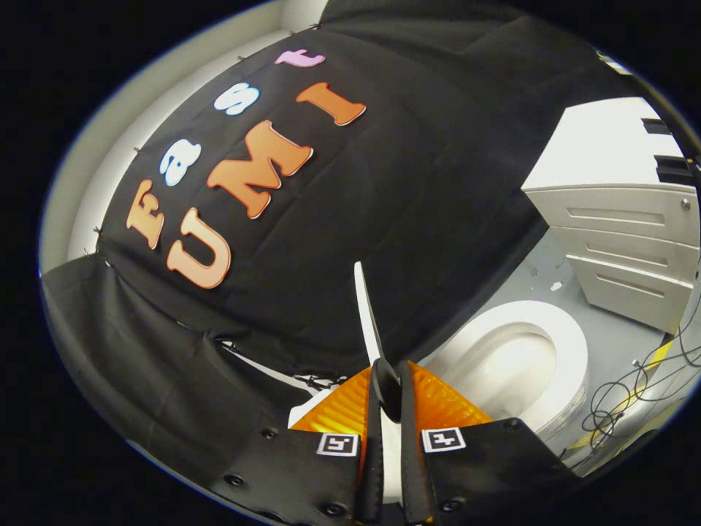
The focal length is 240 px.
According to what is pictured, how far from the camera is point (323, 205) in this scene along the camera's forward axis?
0.982 meters

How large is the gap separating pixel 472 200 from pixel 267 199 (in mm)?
965

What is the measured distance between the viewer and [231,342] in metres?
1.125

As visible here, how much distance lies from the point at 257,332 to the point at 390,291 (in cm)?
72.9

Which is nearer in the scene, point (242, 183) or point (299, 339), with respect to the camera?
point (242, 183)

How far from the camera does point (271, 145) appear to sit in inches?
34.56

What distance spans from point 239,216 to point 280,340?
0.733 m

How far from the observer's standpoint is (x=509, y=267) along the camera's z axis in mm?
1192

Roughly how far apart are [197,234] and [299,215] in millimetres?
494

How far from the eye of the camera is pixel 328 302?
110.6cm

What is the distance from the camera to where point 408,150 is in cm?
95.8

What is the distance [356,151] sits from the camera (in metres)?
0.935

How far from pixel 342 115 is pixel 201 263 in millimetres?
986

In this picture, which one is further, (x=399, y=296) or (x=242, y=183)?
(x=399, y=296)

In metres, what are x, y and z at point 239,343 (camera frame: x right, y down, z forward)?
(-0.625, 0.486, 1.140)

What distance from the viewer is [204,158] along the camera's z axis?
0.838 m

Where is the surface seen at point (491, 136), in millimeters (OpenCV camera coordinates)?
(724, -818, 964)

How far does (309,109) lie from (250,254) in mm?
788

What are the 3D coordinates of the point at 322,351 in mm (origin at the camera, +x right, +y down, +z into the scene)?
(-165, 537, 1205)

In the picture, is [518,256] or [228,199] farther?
[518,256]

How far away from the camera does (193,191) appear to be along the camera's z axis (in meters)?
0.868
